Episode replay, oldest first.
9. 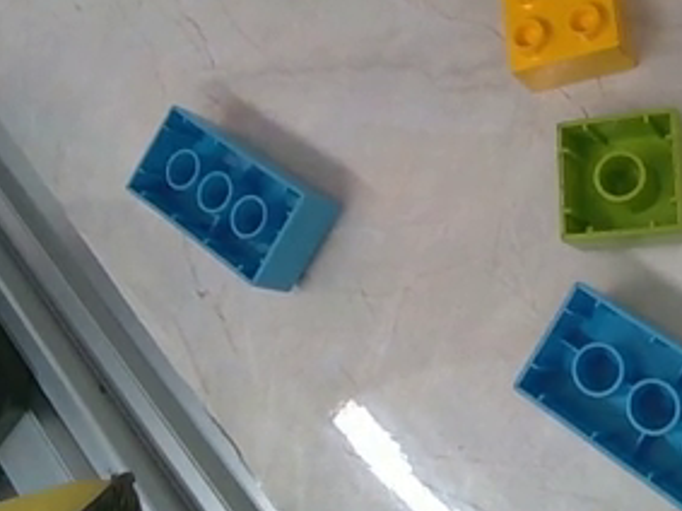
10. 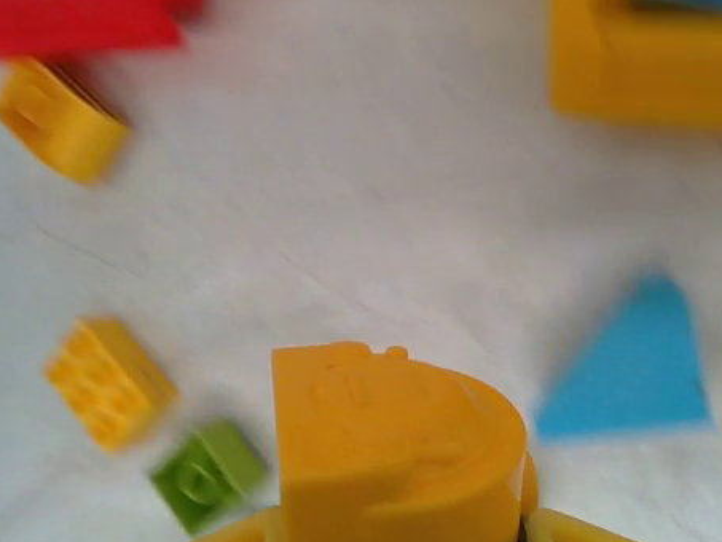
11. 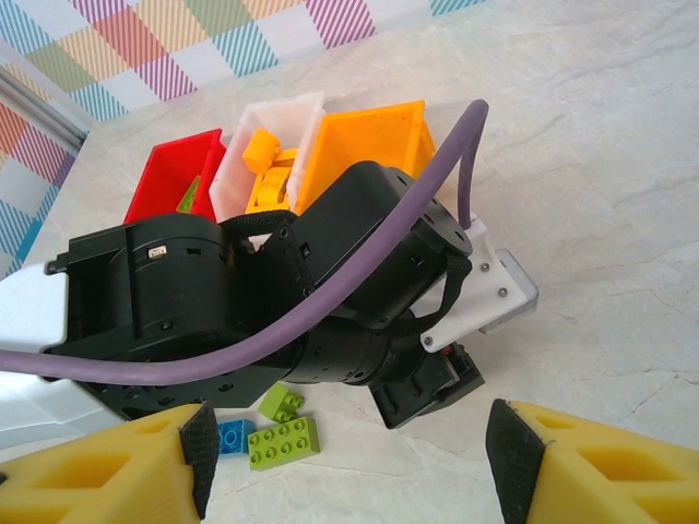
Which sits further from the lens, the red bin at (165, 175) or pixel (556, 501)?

The red bin at (165, 175).

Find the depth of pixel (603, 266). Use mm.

About 372 millimetres.

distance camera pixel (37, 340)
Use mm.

About 150 millimetres.

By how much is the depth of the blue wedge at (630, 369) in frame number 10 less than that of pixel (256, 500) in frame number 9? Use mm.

137 millimetres.

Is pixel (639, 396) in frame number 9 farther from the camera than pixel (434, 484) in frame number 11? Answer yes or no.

No.

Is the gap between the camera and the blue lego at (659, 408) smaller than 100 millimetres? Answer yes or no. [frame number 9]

No.

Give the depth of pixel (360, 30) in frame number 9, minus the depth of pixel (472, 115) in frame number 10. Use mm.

90 millimetres.

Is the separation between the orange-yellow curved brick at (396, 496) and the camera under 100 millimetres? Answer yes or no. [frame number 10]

Yes.

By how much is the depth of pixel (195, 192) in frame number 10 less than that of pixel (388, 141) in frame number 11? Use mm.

224 millimetres.

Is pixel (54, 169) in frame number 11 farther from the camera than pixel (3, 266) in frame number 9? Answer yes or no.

Yes.

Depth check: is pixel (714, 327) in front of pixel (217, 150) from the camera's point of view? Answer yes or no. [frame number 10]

Yes.

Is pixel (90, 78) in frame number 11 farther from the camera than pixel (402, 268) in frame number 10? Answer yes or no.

Yes.

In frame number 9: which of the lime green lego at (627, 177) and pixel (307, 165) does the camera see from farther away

Pixel (307, 165).

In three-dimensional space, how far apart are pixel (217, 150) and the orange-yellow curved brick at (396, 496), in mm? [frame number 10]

About 216 millimetres.

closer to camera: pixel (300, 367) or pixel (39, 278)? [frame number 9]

Pixel (300, 367).

